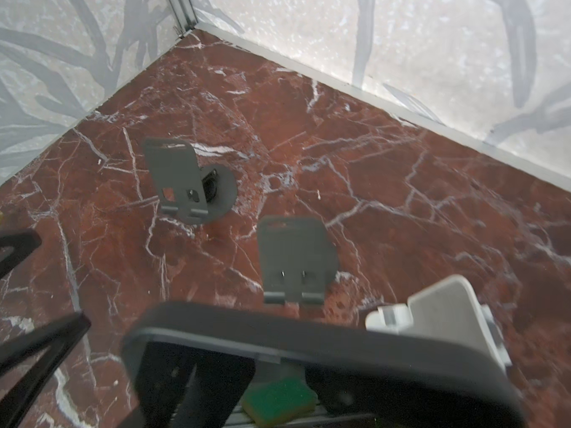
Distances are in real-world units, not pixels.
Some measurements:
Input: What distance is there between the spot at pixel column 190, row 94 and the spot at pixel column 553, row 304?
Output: Around 52.5 cm.
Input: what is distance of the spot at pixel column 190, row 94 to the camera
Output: Around 46.5 cm.
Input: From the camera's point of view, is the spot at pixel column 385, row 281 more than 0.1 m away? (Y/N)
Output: Y.
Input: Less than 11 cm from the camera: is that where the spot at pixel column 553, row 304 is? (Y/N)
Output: N.
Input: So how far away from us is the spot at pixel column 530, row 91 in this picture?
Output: Around 29.8 cm.
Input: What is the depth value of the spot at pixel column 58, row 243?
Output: Around 37.1 cm.
